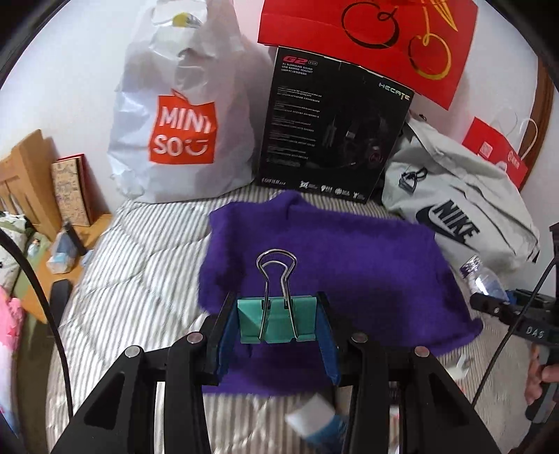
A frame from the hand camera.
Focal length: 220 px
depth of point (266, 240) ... 268 mm
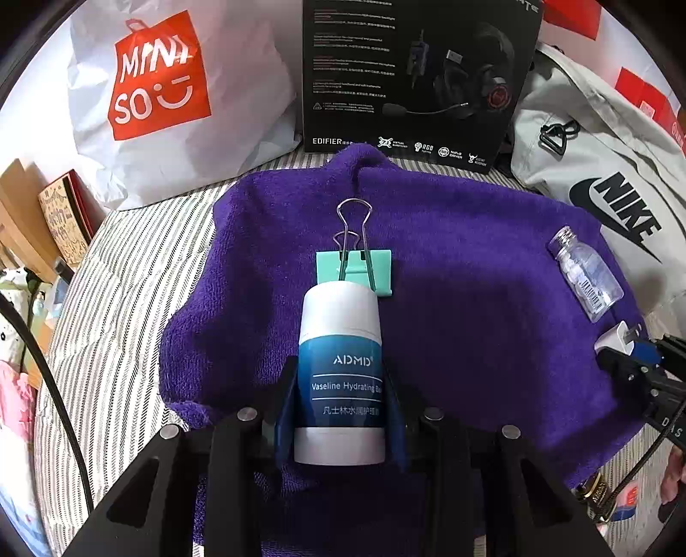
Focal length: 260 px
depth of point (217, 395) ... 90 mm
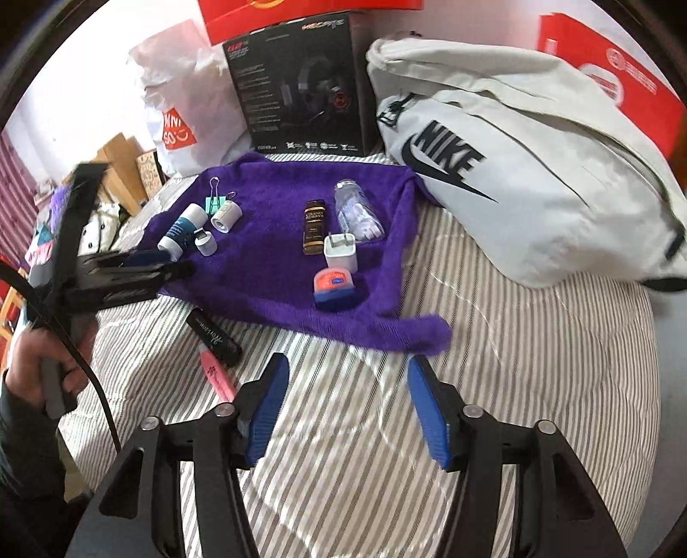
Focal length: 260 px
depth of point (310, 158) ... 387 mm
